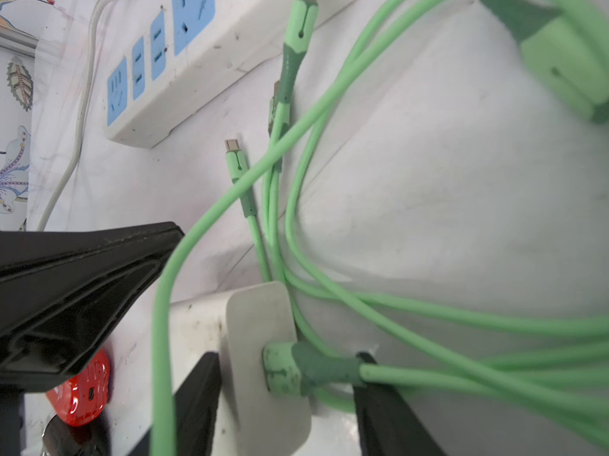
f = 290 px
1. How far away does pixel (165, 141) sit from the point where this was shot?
191 millimeters
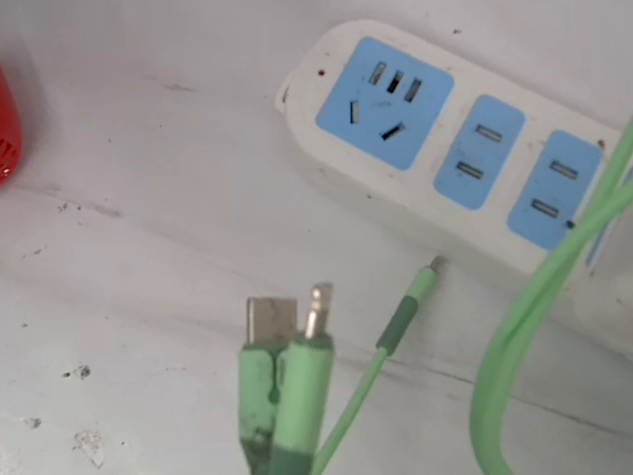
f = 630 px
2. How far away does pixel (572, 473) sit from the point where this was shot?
196 millimeters
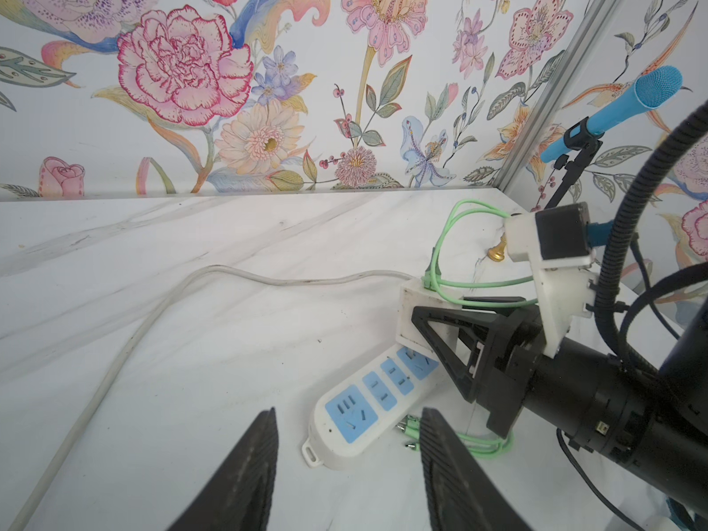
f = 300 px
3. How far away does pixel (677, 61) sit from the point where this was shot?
537 millimeters
